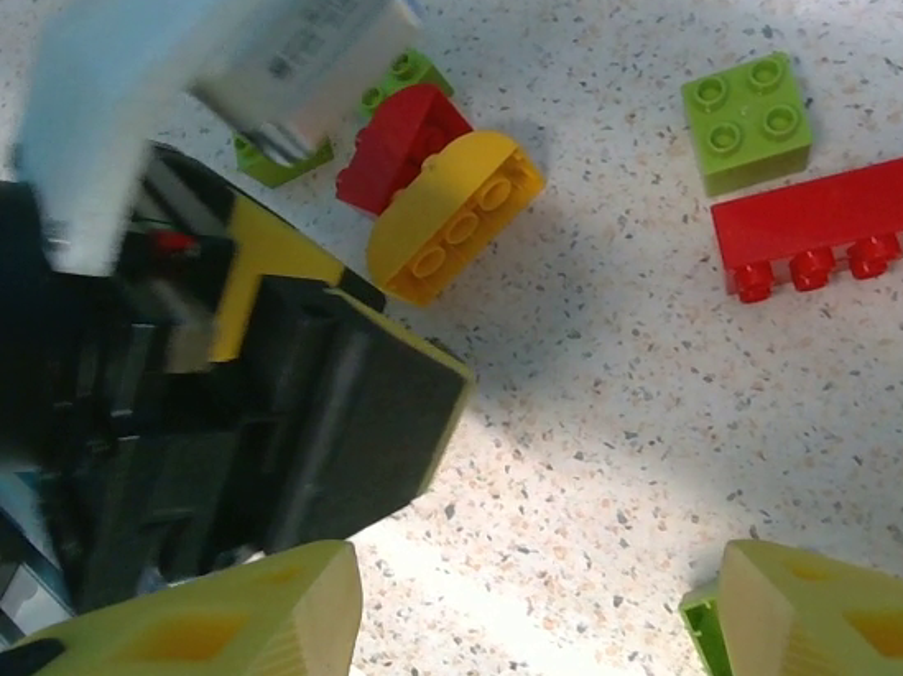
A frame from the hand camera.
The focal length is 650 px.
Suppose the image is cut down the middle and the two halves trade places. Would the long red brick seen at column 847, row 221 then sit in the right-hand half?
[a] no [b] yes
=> a
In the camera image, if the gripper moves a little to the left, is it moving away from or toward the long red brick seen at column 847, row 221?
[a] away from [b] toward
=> a
